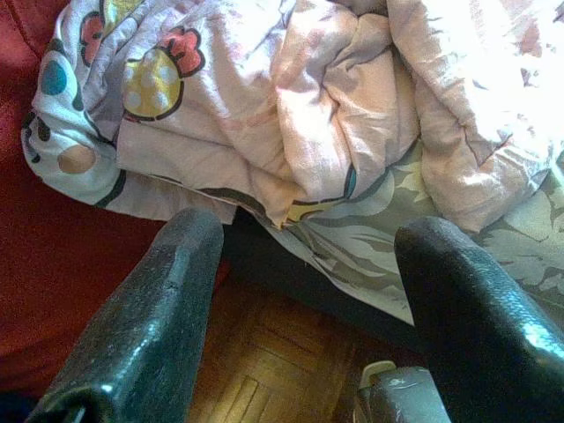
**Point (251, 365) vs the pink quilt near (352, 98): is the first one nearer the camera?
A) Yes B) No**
B

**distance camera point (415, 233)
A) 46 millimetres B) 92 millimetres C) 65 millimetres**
B

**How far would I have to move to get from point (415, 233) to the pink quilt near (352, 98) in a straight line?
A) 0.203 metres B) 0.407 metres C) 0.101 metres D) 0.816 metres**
A

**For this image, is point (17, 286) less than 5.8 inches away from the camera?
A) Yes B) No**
B

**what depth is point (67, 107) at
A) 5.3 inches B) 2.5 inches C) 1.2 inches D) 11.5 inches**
D

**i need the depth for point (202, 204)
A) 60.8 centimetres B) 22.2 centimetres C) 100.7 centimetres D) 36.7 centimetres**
D

